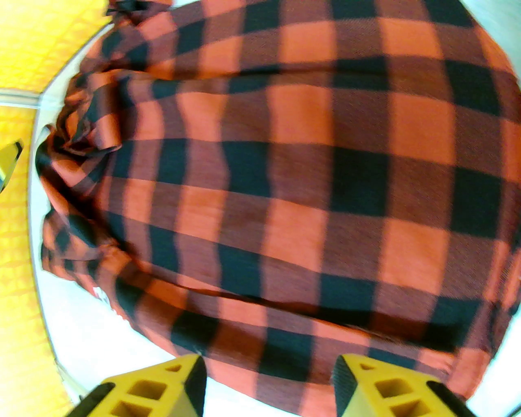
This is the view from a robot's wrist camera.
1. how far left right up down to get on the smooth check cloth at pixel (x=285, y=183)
1.5 centimeters to the right / 2.3 centimeters up
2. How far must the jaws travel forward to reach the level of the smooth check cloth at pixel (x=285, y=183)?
11.5 centimeters
